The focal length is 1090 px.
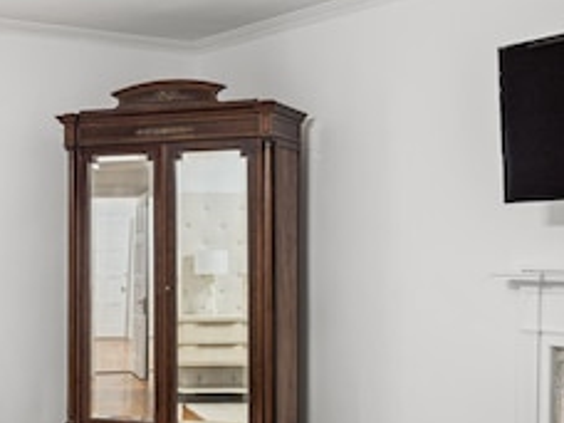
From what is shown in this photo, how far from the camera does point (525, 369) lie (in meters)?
4.64

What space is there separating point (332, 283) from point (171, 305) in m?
0.84

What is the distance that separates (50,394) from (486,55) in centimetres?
304

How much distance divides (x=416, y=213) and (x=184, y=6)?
1631 millimetres

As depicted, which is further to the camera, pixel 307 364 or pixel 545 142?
pixel 307 364

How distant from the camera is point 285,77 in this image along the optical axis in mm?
6008

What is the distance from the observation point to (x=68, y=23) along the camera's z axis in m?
6.07

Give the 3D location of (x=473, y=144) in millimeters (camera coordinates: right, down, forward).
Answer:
(848, -295, 4970)

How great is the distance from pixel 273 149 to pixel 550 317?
167 cm

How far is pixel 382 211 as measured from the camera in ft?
17.8

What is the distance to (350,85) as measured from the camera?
5599 millimetres

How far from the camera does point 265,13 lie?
587 cm

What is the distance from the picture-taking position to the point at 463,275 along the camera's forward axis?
197 inches

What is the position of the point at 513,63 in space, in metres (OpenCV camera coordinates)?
(0.93, -0.60, 4.51)

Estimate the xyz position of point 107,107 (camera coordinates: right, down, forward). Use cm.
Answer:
(-101, -60, 630)

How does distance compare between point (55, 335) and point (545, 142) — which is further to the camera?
point (55, 335)

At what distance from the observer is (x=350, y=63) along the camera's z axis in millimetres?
5603

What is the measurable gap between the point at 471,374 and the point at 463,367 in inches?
2.1

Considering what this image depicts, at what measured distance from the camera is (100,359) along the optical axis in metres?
5.71

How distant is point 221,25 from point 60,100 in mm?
1004
